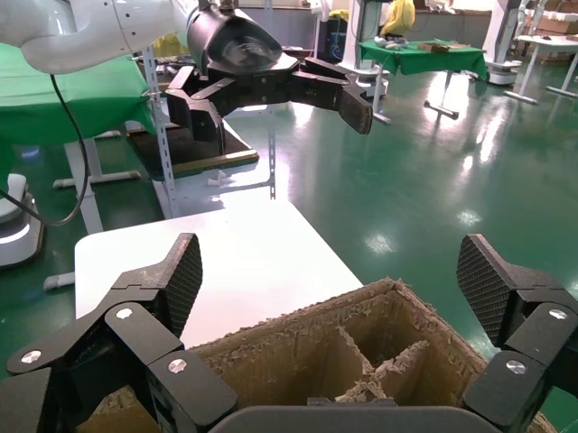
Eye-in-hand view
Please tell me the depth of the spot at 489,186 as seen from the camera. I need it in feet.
8.9 feet
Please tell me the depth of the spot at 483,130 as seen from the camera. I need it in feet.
11.7 feet
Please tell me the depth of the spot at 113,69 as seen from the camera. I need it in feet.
5.3 feet
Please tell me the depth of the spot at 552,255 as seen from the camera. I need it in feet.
6.8 feet
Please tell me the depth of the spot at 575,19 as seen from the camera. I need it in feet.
15.7 feet
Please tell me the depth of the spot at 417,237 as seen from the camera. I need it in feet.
7.3 feet
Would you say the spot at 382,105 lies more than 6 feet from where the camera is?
Yep
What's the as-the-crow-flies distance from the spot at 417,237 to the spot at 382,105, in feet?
7.8 feet
